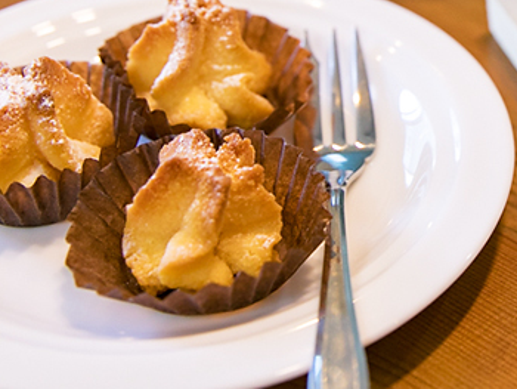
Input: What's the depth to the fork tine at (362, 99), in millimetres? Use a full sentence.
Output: From where the picture was taken, the fork tine at (362, 99) is about 350 millimetres away.
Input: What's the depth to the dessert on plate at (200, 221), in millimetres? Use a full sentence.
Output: From where the picture was taken, the dessert on plate at (200, 221) is about 284 millimetres away.
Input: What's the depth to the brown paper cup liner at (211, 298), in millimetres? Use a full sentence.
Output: From where the picture was taken, the brown paper cup liner at (211, 298) is about 276 millimetres away.
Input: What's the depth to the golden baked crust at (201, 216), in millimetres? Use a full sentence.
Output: From where the picture was taken, the golden baked crust at (201, 216) is about 284 millimetres away.
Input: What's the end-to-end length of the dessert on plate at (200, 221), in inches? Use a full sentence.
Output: The real-world length of the dessert on plate at (200, 221) comes to approximately 2.7 inches.
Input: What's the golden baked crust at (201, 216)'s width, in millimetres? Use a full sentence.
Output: The estimated width of the golden baked crust at (201, 216) is 45 millimetres.
